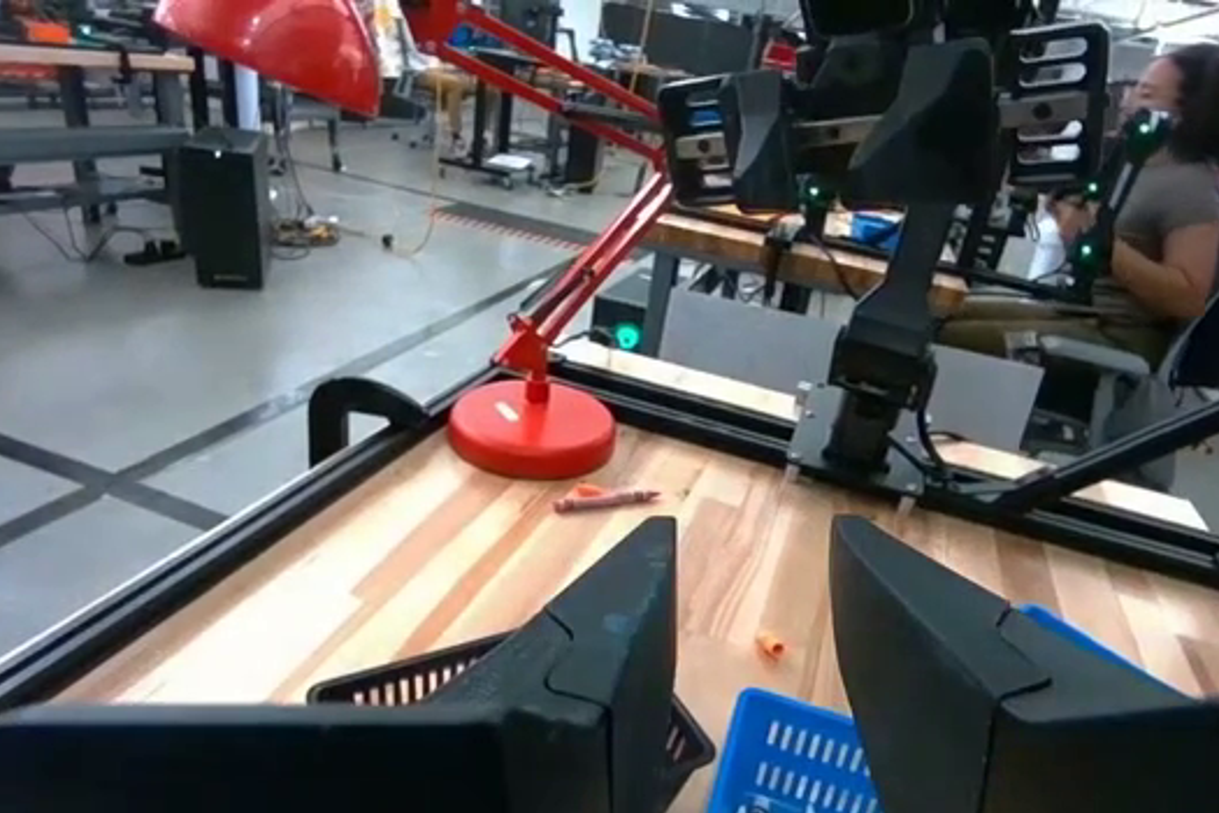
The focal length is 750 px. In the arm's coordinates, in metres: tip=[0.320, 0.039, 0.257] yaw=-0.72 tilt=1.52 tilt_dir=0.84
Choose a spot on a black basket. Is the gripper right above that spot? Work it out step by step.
Black basket: at (398, 684)
Going straight down, the gripper lands: below the picture
Offset right in the picture ≈ -0.115 m
Offset up in the picture ≈ 0.190 m
Picture right, in the arm's axes = (cos(yaw), sin(yaw)) = (cos(-0.72), sin(-0.72)) = (0.752, -0.659)
Picture up, in the arm's axes = (-sin(yaw), cos(yaw)) = (0.659, 0.752)
Move = offset right × picture right + offset up × picture up = -0.115 × (0.752, -0.659) + 0.190 × (0.659, 0.752) = (0.039, 0.219) m
Goal = tip + move = (0.320, 0.039) + (0.039, 0.219) = (0.359, 0.258) m
Distance to move = √(0.039² + 0.219²) = 0.222 m
Lined up (within 0.02 m)? 0.222 ≥ 0.02, so no
